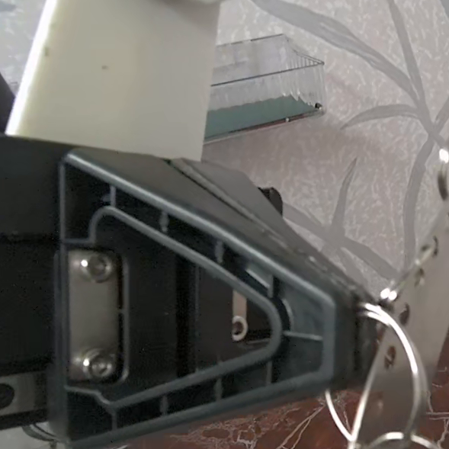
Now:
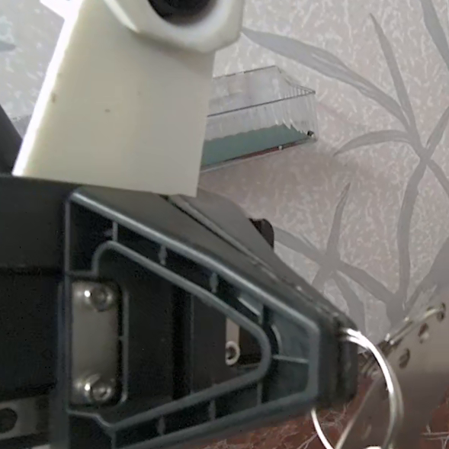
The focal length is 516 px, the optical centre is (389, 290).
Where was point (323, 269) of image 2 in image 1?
[328, 245]
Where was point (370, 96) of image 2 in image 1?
[379, 68]
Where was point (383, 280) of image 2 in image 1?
[387, 258]
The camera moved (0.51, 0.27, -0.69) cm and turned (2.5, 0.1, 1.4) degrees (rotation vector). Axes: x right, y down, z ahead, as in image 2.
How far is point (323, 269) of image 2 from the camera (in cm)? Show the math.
Same point in image 1: (328, 245)
Lens distortion: small
Corrected for the turn = (328, 245) rotated by (-2.5, -0.1, -1.4) degrees = (326, 269)
Parallax in x = 326 - 323 = 3 px, too small to triangulate
Depth by eye ~ 80.9 cm
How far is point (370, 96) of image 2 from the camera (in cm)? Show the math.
Same point in image 1: (379, 68)
Lens distortion: small, but non-square pixels can throw off triangulation
Depth by eye ~ 75.5 cm
